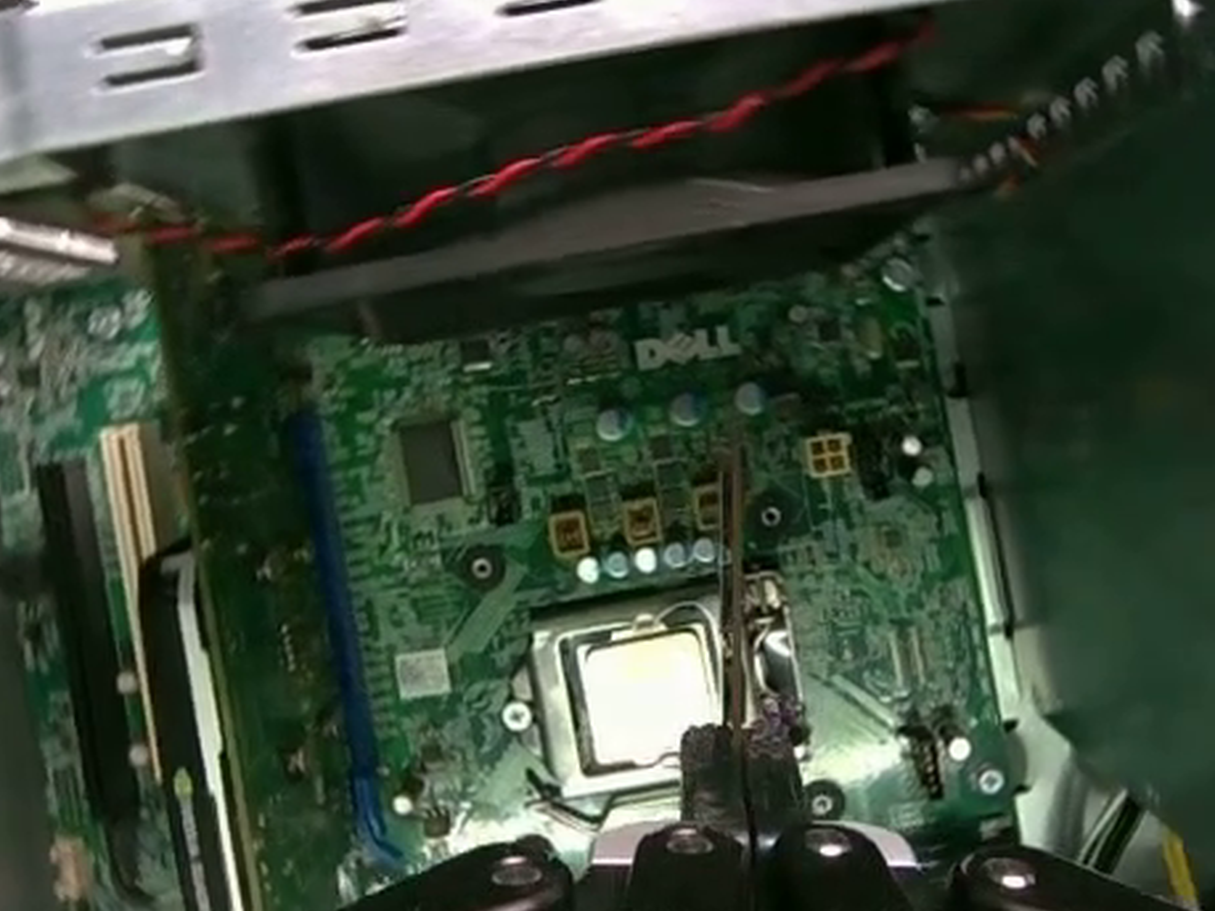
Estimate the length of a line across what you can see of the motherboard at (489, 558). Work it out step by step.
Physical size ≈ 24.2 cm
Edge pixels: (25, 636), (957, 480)
Size in pixels = √((957 − 25)² + (636 − 480)²) = 945 px
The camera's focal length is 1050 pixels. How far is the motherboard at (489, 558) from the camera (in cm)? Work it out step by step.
Distance from the camera = focal length × physical size ÷ size in pixels = 1050 × 24.2 ÷ 945 = 26.9 cm
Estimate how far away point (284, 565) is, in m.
0.231
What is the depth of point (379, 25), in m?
0.114
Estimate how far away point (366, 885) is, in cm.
25.5
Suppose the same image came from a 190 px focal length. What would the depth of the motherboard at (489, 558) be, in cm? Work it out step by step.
Distance from the camera = focal length × physical size ÷ size in pixels = 190 × 24.2 ÷ 945 = 4.9 cm
